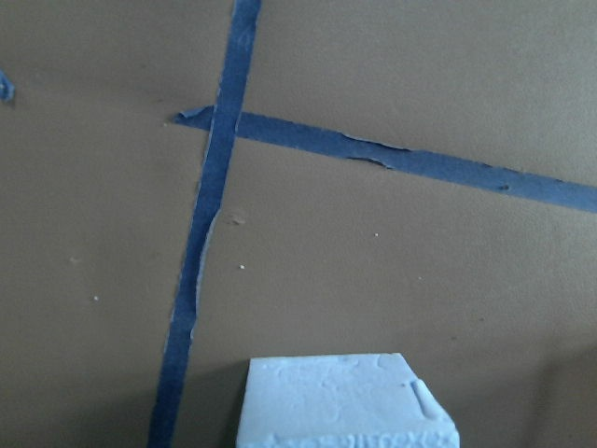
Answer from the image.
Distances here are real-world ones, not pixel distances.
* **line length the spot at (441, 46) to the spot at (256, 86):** 2.9 inches
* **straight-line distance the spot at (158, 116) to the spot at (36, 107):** 1.8 inches
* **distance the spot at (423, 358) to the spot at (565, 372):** 2.3 inches
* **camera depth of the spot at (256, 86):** 6.4 inches
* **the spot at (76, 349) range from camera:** 6.6 inches
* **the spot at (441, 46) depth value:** 6.5 inches
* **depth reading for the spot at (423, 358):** 6.8 inches
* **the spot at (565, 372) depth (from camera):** 6.9 inches
